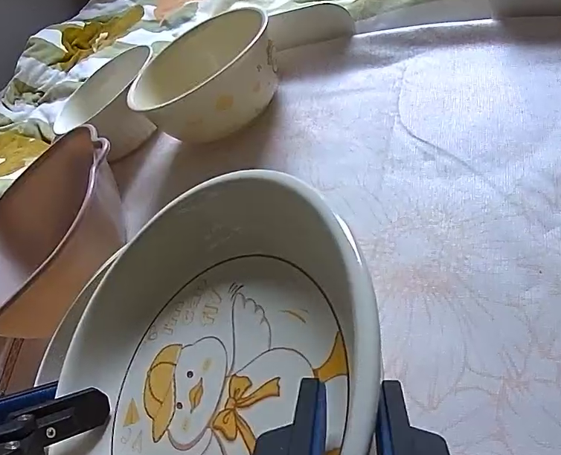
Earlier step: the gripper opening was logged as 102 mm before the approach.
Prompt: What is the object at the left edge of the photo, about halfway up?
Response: A pinkish-brown container

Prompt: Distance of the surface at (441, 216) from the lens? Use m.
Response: about 0.21 m

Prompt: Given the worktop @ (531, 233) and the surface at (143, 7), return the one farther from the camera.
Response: the surface at (143, 7)

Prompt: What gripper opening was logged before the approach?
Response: The logged gripper opening was 102 mm.

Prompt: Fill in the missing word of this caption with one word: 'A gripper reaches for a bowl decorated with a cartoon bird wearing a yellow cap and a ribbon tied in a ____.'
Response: Bow

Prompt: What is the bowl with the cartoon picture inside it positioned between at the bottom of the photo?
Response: The gripper's jaws

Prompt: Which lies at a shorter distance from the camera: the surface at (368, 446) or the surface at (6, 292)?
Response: the surface at (368, 446)

